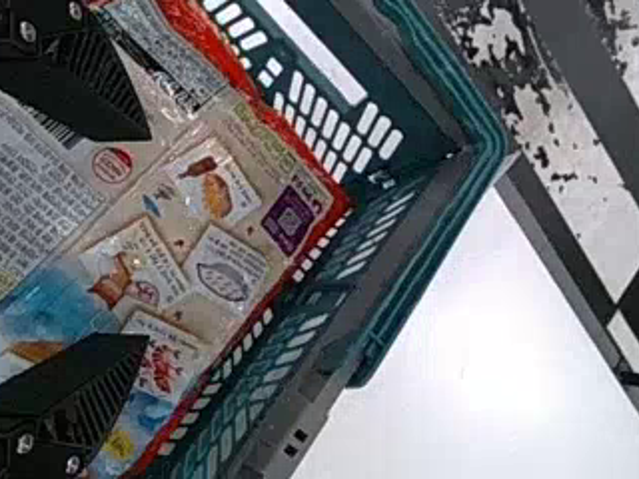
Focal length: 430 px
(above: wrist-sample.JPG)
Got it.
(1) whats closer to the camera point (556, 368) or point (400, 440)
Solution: point (400, 440)
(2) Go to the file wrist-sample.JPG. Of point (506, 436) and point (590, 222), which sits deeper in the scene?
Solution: point (590, 222)
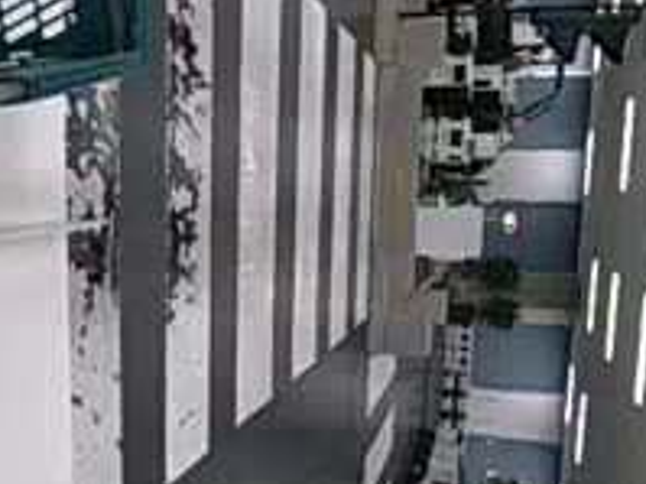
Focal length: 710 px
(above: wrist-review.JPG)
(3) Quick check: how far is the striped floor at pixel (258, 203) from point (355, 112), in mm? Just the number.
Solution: 2322
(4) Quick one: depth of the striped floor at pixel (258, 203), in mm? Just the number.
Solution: 3410
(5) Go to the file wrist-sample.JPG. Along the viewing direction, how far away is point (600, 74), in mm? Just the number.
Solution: 1793
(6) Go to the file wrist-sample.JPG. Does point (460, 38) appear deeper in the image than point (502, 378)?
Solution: yes
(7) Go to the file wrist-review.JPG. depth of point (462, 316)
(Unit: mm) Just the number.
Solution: 15362
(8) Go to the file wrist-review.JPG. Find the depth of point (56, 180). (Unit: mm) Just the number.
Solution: 585
